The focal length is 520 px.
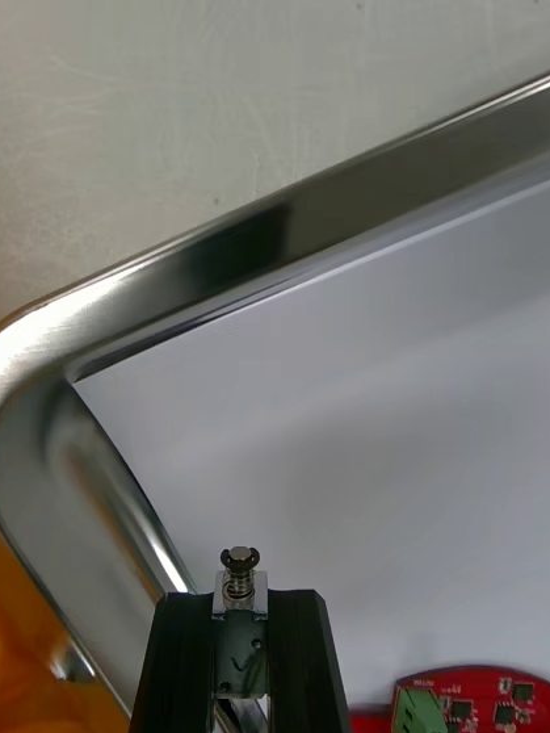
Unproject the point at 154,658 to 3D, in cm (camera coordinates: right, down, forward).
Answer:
(-2.0, 4.8, 8.3)

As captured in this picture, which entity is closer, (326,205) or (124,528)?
(326,205)

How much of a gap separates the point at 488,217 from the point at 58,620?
132 millimetres

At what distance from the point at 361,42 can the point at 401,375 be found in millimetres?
74

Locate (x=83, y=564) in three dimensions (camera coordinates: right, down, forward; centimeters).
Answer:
(-4.4, 4.6, 11.7)

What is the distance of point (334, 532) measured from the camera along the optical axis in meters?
0.139

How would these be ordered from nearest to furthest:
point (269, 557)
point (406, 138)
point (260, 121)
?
point (406, 138) < point (260, 121) < point (269, 557)

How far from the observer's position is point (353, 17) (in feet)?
0.351

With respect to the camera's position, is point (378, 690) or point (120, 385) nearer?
point (120, 385)

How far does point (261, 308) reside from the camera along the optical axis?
119 millimetres

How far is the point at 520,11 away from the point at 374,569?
0.137m

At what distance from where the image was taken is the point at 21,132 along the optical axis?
4.23 inches

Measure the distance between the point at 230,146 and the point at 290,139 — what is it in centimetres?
1.3

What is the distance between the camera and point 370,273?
4.69 inches

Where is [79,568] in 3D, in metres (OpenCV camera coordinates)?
(-0.045, 0.046, 0.116)

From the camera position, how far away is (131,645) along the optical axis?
125 mm

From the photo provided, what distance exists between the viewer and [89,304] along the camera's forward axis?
0.090 metres

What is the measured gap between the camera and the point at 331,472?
134 millimetres

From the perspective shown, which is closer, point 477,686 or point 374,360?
point 374,360

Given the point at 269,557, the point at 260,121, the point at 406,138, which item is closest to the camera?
the point at 406,138

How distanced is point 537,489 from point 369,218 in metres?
0.094

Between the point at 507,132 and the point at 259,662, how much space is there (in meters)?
0.102

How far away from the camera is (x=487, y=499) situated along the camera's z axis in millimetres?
140
